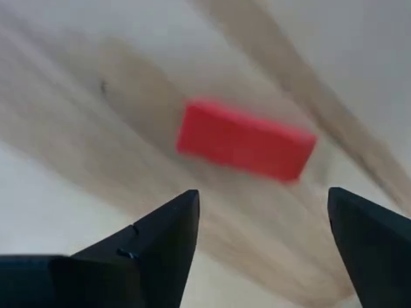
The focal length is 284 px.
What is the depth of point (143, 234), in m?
0.069
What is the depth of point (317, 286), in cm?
14.7
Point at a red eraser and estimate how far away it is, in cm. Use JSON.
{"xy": [247, 140], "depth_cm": 10.5}
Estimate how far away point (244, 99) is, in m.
0.101
